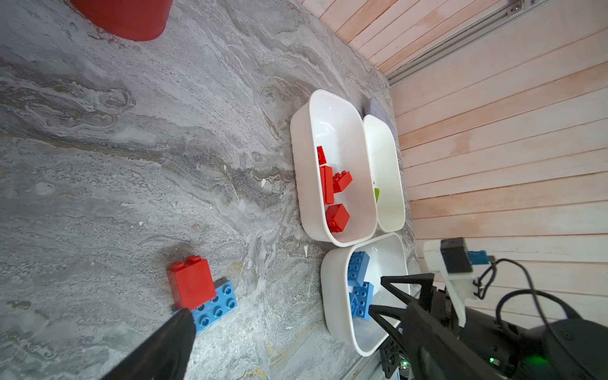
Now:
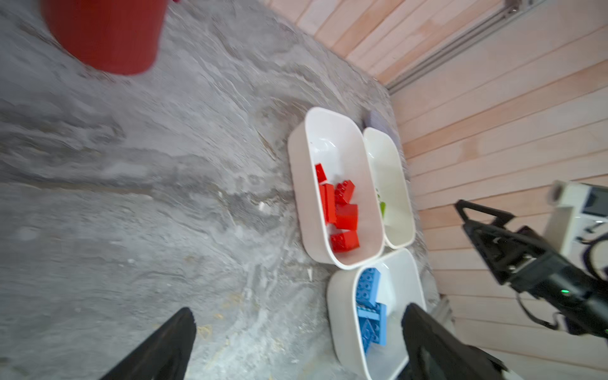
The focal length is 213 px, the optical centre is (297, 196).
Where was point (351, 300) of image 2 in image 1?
[343, 278]
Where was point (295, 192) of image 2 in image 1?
[296, 172]
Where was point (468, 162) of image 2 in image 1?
[459, 156]
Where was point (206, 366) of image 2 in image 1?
[209, 325]
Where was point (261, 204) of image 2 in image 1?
[263, 181]
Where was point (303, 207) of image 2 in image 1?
[303, 187]
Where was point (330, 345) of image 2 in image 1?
[321, 316]
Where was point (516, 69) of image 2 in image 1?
[513, 68]
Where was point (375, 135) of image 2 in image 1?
[374, 123]
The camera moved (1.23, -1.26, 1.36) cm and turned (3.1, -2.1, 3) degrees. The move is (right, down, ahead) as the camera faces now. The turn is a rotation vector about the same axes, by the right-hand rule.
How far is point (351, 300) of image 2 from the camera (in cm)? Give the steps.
Same point in image 1: (343, 278)
Lens distortion: small, but non-square pixels can throw off triangulation
Depth ~ 30.3 cm
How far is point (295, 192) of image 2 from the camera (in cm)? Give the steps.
Same point in image 1: (296, 172)
Lens distortion: small
With the camera's turn undone = (296, 172) rotated by (-3.1, 2.1, -3) degrees = (303, 183)
Parallax in y = 183 - 192 = -9 px, too small to triangulate
Depth ~ 35.4 cm
